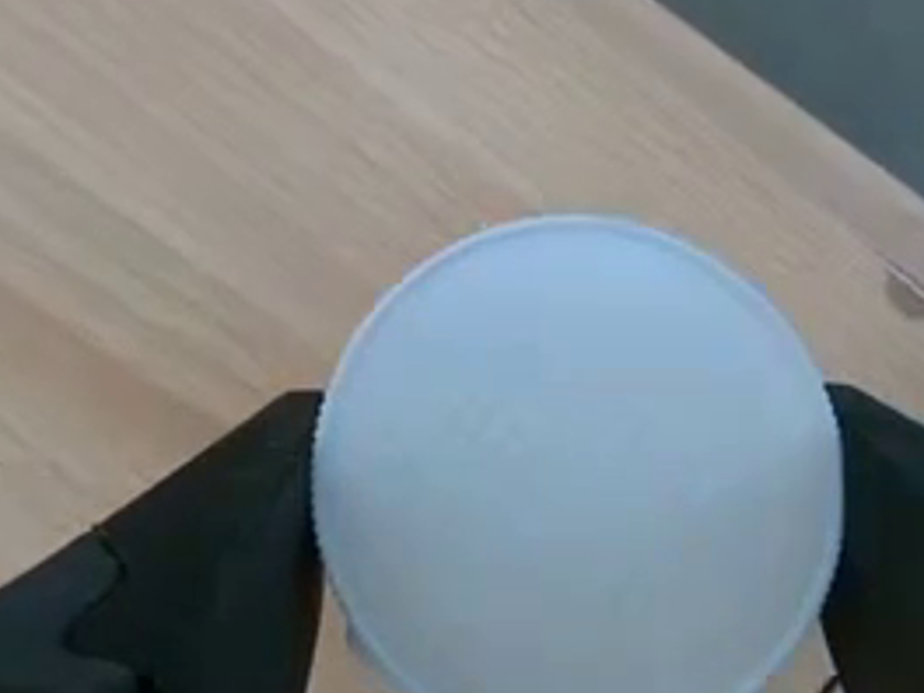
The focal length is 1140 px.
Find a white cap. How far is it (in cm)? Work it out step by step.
Location: (575, 439)
Endpoints: (313, 490), (838, 490)
Apparent span = 838 - 313 = 525 px
Physical span ≈ 4.3 cm
Distance = focal length * physical span / apparent span = 1140 * 4.3 / 525 = 9.3 cm
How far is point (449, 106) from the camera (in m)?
0.171
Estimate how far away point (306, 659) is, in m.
0.099
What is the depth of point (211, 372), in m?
0.167
